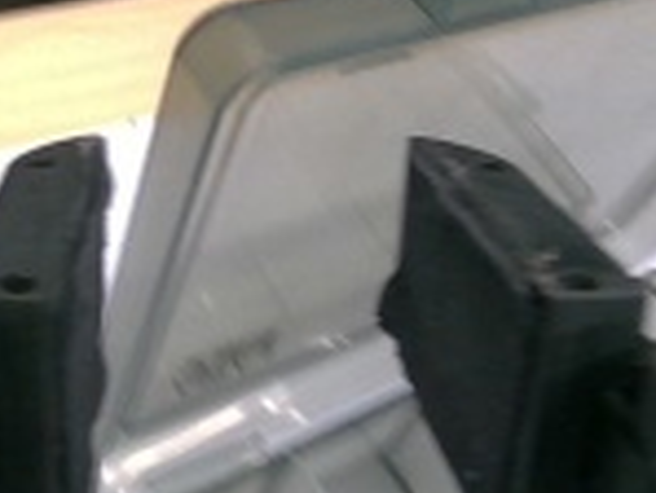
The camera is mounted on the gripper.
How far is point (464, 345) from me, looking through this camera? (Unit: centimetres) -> 9 cm.
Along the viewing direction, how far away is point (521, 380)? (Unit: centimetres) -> 8 cm.
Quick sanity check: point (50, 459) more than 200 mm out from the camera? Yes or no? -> No.
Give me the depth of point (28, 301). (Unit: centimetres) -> 8 cm.
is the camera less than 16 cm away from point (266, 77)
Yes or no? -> Yes.
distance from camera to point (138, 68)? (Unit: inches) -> 16 in.
